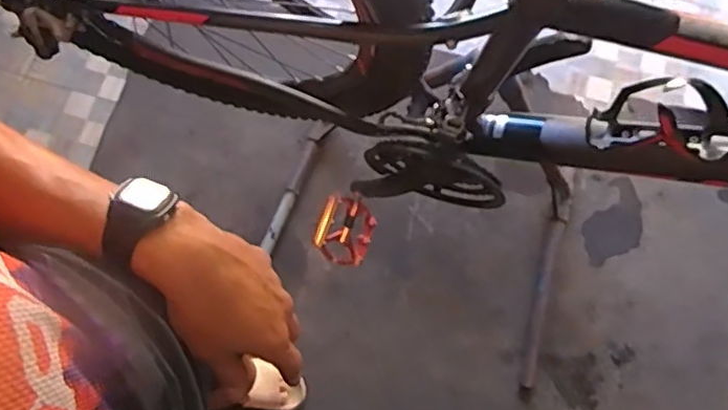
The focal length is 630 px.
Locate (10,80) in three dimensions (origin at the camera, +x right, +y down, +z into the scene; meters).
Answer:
(-0.952, -0.336, 1.716)

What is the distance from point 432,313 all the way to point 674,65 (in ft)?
3.113

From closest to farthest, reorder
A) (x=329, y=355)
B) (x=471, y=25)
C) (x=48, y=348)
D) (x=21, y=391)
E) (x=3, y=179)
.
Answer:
(x=21, y=391), (x=48, y=348), (x=3, y=179), (x=471, y=25), (x=329, y=355)

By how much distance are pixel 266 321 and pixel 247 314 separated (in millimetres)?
20

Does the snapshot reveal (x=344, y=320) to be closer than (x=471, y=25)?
No

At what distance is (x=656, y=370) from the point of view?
1.600 metres

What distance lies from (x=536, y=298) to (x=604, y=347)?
0.729 feet

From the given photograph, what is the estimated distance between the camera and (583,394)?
5.138 ft

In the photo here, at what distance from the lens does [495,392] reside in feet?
5.089

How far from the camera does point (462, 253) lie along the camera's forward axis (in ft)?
5.181

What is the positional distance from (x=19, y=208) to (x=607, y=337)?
1526 millimetres

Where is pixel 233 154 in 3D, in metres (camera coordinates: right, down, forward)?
(-0.348, -0.134, 1.691)

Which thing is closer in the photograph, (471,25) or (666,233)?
(471,25)

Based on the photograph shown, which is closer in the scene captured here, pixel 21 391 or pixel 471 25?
pixel 21 391

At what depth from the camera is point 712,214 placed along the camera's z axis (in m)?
1.704

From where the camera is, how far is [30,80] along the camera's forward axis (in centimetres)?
171.7

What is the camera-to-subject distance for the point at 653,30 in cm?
45.9

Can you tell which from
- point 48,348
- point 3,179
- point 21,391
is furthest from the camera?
point 3,179

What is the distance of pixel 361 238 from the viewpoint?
957 mm

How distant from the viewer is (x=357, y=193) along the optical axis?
0.926 m

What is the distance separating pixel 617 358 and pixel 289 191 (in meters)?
0.940

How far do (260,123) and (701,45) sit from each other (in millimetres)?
1321

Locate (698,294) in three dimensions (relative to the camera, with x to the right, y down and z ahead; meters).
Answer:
(0.866, 0.231, 1.642)
